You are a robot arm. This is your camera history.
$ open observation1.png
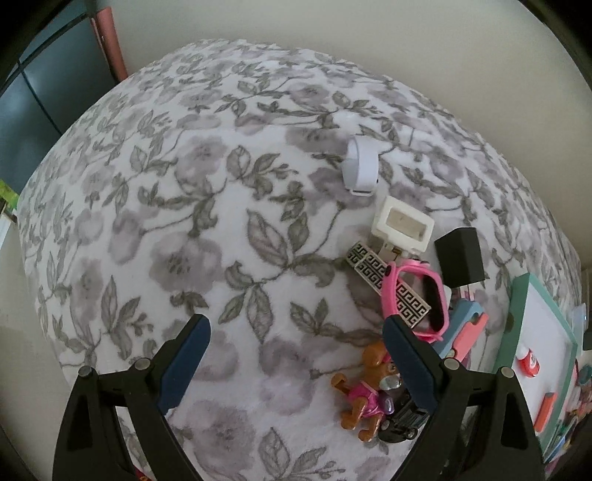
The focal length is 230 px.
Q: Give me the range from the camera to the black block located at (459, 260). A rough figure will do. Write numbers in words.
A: sixteen centimetres
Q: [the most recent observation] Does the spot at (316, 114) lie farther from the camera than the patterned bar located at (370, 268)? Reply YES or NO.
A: YES
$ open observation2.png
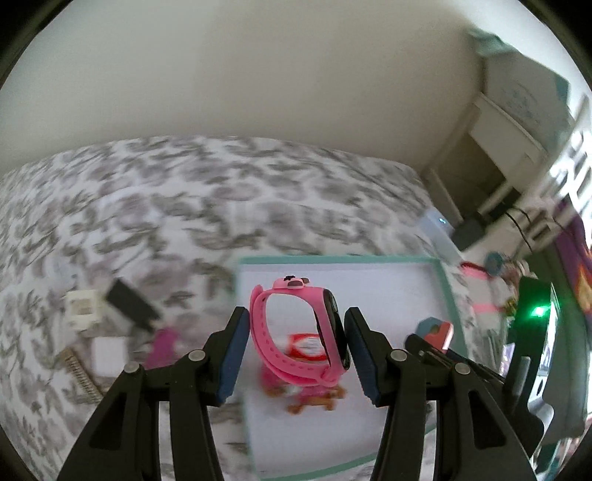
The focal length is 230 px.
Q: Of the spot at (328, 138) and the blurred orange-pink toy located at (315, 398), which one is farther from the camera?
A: the spot at (328, 138)
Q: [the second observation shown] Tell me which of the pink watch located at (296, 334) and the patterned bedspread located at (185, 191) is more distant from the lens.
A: the patterned bedspread
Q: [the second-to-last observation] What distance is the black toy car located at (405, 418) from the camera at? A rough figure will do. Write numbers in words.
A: thirteen centimetres
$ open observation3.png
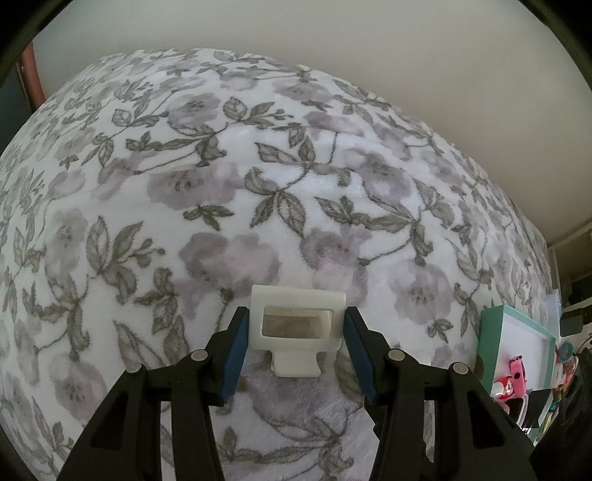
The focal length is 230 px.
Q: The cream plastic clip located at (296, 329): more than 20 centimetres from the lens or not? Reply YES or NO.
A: NO
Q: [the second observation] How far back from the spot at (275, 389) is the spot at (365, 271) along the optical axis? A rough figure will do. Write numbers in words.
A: twelve centimetres
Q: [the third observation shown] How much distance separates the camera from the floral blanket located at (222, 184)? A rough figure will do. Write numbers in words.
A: sixteen centimetres
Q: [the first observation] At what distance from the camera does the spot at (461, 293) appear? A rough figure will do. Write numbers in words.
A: eighteen centimetres
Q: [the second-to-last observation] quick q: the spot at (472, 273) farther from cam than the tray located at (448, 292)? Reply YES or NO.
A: YES
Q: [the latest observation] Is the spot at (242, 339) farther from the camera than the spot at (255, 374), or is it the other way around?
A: the spot at (255, 374)
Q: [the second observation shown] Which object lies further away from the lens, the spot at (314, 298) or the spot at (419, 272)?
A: the spot at (419, 272)
